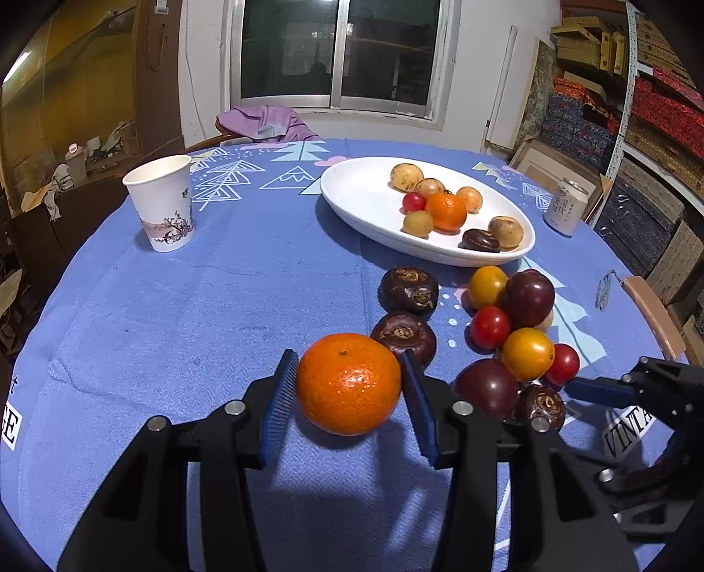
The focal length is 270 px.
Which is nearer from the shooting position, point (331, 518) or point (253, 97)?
point (331, 518)

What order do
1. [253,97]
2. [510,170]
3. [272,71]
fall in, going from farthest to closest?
[253,97], [272,71], [510,170]

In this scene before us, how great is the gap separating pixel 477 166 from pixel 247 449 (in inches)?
25.92

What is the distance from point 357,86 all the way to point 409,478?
1571 millimetres

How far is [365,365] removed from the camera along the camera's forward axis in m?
0.102

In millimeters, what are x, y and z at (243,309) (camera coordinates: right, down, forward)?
(-76, 14, 186)

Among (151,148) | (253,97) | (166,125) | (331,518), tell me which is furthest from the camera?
(253,97)

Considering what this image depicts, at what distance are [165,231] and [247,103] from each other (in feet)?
4.480

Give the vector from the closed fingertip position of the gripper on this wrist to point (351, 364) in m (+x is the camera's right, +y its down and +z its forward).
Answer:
(0.002, -0.006, -0.029)

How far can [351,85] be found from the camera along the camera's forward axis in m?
1.139

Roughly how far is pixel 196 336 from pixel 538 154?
1687 mm

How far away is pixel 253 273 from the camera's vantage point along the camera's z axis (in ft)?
0.704

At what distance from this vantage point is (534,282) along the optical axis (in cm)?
15.0

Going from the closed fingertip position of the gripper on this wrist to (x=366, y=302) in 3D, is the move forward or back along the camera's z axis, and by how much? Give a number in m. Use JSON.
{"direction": "forward", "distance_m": 0.072}

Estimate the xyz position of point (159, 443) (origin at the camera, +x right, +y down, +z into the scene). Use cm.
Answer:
(-5.4, 4.4, 5.4)

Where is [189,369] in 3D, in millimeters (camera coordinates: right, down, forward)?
(-100, 50, 145)

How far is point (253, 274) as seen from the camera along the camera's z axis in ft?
0.704

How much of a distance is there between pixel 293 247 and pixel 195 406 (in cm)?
16.4

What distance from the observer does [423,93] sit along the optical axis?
3.903 ft

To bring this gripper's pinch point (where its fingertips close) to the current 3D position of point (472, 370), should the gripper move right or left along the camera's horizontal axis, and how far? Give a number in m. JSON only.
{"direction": "right", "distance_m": 0.069}

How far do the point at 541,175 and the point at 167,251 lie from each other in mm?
1596

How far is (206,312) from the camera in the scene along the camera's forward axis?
180mm

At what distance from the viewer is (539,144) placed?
3.551 feet

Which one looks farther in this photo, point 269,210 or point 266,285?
point 269,210

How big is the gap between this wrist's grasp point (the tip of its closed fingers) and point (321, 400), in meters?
0.034

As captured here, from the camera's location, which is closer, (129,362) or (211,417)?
(211,417)

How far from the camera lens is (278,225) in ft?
0.892
